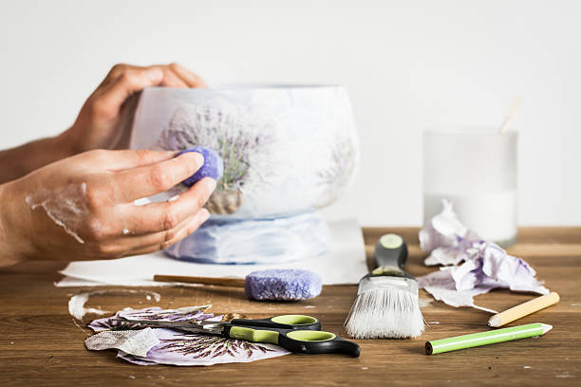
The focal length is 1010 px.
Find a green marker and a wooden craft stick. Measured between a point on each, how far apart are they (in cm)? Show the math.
Green marker: at (486, 338), depth ≈ 75.0 cm
Wooden craft stick: at (201, 280), depth ≈ 92.3 cm
Gap in the image plane ≈ 22.8 cm
Depth gap = 92.3 − 75.0 = 17.3 cm
Total distance = √(gap in the image plane² + depth gap²) = √(22.8² + 17.3²) = 28.6 cm
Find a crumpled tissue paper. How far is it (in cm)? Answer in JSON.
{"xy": [469, 264], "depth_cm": 90.6}
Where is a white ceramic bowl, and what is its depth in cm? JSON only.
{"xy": [259, 142], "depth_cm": 96.2}
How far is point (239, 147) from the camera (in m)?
0.962
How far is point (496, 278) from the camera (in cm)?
89.8
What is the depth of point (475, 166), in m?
1.071
